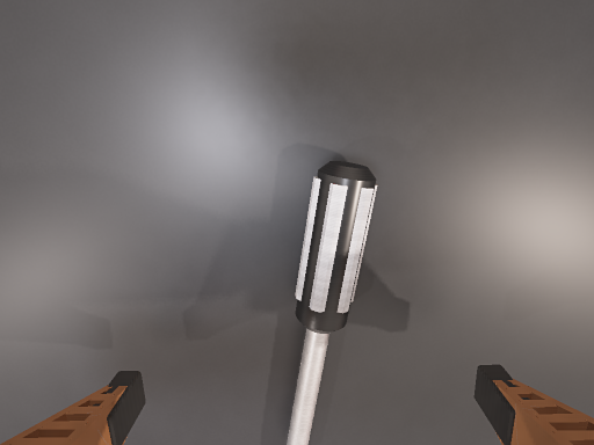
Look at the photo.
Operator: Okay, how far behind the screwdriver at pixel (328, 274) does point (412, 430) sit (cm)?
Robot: about 4.4 cm
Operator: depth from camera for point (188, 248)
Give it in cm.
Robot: about 12.5 cm
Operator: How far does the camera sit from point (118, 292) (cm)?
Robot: about 12.9 cm
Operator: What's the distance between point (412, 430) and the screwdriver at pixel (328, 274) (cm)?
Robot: about 9.3 cm
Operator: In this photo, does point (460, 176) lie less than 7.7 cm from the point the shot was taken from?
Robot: no
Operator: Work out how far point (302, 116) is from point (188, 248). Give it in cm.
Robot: about 5.9 cm
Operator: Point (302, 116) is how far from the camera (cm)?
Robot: about 11.3 cm
